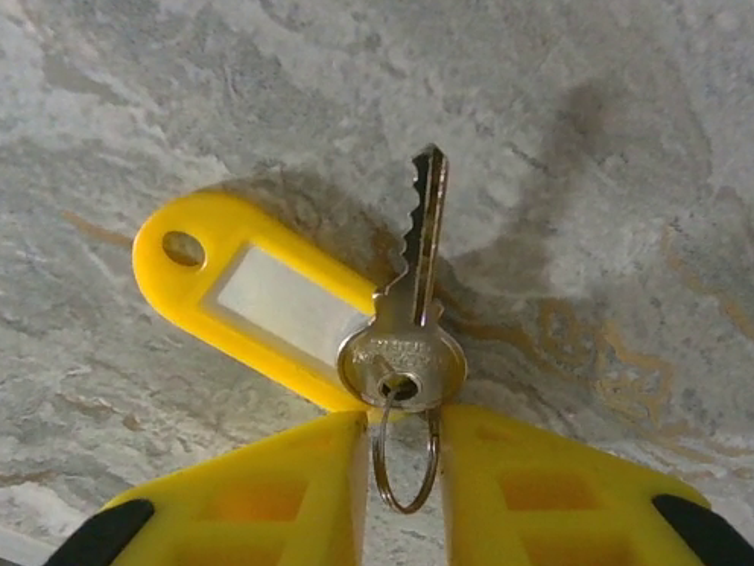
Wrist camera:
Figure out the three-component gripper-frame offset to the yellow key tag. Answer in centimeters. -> Move 2.5 cm left, 3.0 cm up and 0.0 cm forward.
